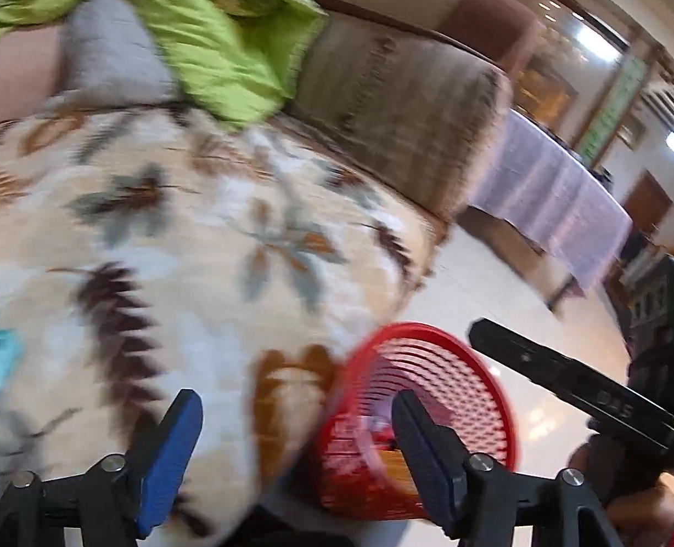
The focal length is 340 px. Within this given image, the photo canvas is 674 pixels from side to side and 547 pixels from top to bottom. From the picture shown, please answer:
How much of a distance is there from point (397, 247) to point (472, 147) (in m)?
0.254

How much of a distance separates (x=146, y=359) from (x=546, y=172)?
1890mm

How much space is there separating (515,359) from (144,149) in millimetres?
496

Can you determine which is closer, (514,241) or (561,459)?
(561,459)

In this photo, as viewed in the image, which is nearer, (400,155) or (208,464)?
(208,464)

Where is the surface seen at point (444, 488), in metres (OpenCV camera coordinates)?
(0.028, 0.051, 0.067)

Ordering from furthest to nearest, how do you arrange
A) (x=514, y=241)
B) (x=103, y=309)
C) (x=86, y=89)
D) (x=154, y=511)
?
(x=514, y=241) > (x=86, y=89) > (x=103, y=309) > (x=154, y=511)

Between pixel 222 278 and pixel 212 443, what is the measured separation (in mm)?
147

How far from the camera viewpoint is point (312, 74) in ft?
2.138

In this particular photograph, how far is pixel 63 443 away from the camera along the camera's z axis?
0.132 m

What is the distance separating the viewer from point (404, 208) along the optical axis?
577 mm

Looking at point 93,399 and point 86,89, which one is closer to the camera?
point 93,399

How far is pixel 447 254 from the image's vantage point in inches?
61.34

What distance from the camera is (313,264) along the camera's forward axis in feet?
1.159

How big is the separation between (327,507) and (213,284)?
0.914ft

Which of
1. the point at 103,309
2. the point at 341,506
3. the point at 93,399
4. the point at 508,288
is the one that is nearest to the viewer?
the point at 93,399

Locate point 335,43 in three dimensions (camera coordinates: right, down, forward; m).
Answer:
(0.012, -0.507, 0.616)

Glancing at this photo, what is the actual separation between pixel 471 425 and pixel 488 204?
163.6 cm

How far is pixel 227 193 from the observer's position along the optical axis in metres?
0.388

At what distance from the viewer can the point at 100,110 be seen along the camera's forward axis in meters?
0.450

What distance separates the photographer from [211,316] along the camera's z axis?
253mm

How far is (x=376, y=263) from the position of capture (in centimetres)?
42.5

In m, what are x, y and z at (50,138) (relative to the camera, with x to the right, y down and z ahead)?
(-0.420, -0.224, 0.344)
